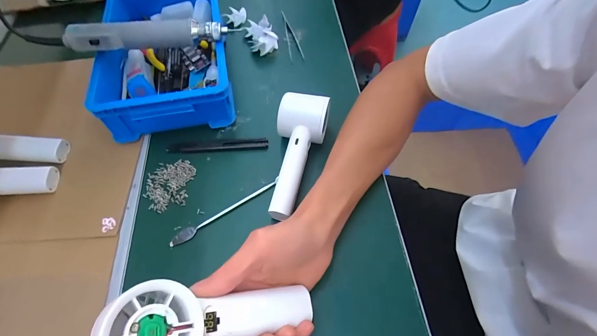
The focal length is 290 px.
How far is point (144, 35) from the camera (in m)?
0.353
